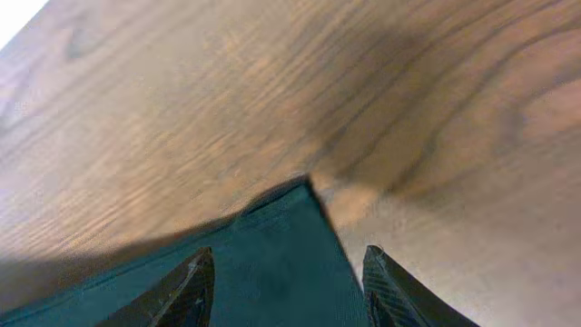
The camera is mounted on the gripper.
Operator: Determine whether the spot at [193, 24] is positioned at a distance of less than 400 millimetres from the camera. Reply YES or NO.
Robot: YES.
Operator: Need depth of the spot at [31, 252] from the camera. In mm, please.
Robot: It's roughly 281 millimetres from the lens.
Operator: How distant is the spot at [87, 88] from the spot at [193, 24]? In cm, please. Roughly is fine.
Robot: About 13 centimetres, straight-line.
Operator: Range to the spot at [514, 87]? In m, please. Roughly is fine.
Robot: About 0.15 metres from the camera.
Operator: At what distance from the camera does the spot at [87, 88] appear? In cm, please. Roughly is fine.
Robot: Roughly 28 centimetres from the viewpoint.
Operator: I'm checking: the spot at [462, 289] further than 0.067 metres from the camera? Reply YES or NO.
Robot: YES.
